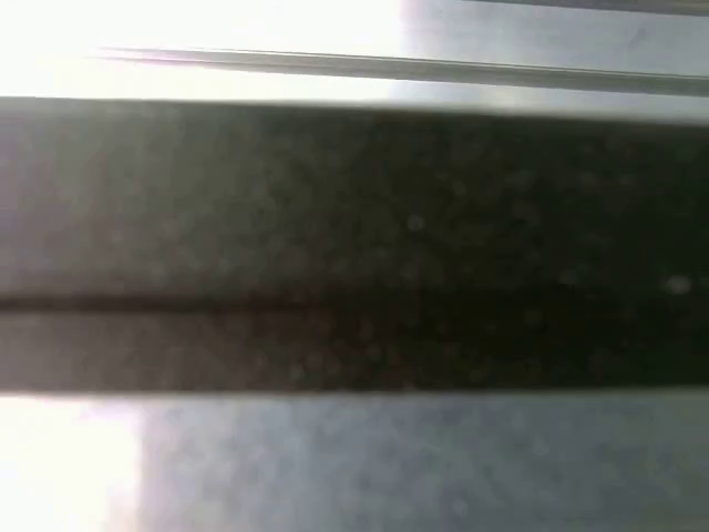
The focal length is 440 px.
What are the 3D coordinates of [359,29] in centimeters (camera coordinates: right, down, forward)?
(0.3, -11.4, 20.4)

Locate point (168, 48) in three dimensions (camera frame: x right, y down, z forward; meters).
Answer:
(-0.082, -0.102, 0.195)

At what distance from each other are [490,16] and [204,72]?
138mm

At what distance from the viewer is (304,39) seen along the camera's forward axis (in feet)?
0.660

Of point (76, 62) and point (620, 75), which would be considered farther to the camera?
point (620, 75)

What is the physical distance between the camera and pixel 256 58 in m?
0.200

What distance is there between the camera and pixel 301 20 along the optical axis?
7.92 inches

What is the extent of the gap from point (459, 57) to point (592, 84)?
0.068 metres

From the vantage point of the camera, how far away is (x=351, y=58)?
0.669 feet

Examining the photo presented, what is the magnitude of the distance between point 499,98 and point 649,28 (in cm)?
8.6

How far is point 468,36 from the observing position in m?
0.208

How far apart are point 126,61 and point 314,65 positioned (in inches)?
3.31

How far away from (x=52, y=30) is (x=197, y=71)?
0.064m

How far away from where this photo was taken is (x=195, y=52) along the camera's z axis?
197 mm

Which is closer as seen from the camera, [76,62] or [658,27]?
[76,62]

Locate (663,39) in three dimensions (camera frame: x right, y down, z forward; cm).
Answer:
(15.4, -11.6, 21.5)

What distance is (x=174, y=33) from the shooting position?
7.69 inches

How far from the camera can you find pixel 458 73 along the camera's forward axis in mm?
209

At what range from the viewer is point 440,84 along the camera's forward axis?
0.208m
